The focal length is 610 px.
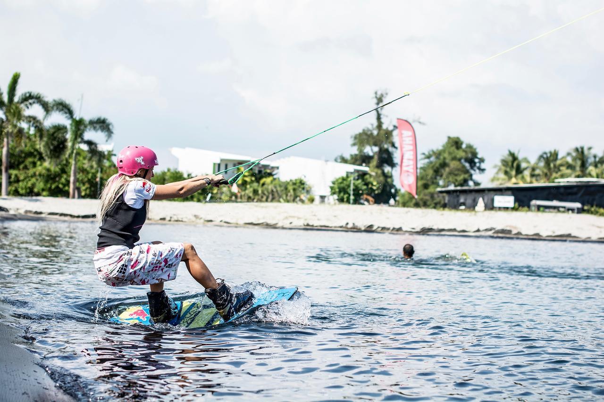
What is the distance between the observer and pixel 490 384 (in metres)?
5.11

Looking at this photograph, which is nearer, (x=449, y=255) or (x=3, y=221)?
(x=449, y=255)

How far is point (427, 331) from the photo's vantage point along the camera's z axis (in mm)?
7270

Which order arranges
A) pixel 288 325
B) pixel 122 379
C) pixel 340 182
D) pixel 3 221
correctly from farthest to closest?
pixel 340 182, pixel 3 221, pixel 288 325, pixel 122 379

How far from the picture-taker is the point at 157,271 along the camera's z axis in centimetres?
620

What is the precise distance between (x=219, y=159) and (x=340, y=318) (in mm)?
55329

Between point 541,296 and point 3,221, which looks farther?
point 3,221

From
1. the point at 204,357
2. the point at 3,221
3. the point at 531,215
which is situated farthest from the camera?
the point at 531,215

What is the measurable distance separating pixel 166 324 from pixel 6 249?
9.90 metres

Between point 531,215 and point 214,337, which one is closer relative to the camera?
point 214,337

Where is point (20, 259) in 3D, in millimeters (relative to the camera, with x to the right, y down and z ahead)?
(-6051, 1258, 13070)

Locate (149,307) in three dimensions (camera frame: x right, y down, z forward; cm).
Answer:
(-175, 121, 695)

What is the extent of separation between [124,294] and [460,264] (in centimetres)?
1009

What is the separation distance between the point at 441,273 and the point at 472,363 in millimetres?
8750

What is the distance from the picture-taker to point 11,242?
1703cm

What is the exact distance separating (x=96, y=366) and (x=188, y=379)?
81 cm

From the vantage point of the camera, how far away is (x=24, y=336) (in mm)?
5922

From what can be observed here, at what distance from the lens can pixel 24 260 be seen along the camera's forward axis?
1295 centimetres

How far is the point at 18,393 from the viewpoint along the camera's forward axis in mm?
3959

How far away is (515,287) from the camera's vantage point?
40.0ft

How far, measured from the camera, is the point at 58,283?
998 centimetres

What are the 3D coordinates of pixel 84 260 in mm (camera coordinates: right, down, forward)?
(-4992, 1363, 13938)

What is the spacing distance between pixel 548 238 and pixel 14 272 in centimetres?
2874
